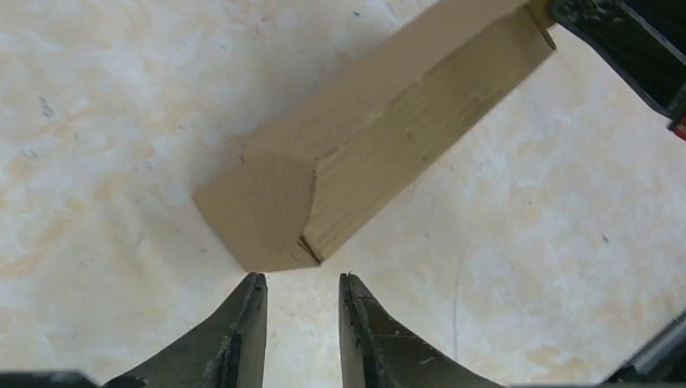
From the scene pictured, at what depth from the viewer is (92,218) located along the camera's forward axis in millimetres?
249

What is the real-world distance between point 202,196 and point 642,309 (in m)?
0.344

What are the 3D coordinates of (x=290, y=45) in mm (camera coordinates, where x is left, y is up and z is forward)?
(33, 90, 315)

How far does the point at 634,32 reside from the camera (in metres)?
0.233

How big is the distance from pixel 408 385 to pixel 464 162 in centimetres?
29.6

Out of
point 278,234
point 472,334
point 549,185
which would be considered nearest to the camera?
point 278,234

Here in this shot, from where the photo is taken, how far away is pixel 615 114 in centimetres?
42.9

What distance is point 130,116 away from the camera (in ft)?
0.874

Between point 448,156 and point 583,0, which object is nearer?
point 583,0

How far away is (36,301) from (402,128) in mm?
190

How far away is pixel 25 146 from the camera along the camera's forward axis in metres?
0.242

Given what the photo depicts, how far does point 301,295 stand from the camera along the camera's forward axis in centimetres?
28.9

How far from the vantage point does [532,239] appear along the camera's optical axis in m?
0.370

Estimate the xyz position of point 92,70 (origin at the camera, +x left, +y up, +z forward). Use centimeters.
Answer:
(13.2, 6.5, 26.2)

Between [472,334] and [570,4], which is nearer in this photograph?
[570,4]

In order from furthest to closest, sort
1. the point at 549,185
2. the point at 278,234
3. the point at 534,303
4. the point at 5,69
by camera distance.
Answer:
the point at 549,185
the point at 534,303
the point at 5,69
the point at 278,234

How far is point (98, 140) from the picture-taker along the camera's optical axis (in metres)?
0.257

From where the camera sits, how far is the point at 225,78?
293mm

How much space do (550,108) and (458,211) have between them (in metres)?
0.121

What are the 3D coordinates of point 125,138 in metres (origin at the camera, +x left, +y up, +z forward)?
(0.115, 0.029, 0.263)

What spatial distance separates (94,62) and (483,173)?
25.4 cm

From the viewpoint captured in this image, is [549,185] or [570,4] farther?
[549,185]

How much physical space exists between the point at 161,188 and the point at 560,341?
0.287 m
